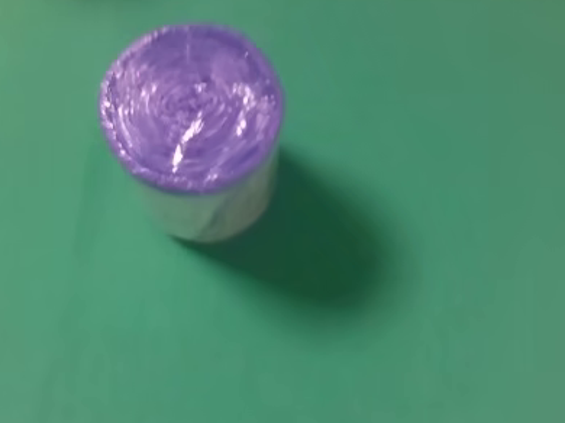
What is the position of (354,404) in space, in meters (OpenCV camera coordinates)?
(0.033, 0.089, 0.406)

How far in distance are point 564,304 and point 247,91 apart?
200mm

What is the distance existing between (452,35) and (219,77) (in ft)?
0.585

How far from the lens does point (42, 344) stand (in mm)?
403

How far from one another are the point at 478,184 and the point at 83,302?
0.197 m

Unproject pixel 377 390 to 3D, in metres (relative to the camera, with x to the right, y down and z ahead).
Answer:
(0.044, 0.082, 0.408)

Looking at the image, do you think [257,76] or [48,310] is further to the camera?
[48,310]

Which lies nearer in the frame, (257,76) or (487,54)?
(257,76)

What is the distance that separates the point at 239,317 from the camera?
412 millimetres

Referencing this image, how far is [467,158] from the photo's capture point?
17.18 inches

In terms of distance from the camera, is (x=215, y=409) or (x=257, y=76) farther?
(x=215, y=409)

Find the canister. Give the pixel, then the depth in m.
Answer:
(193, 126), 0.309 m

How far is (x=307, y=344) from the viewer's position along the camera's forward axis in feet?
1.348

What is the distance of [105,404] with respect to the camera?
1.308 ft

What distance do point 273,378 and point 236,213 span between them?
88mm

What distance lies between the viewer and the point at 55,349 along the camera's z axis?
0.403 metres

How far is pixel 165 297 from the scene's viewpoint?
0.412 metres

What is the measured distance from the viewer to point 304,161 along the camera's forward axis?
431mm
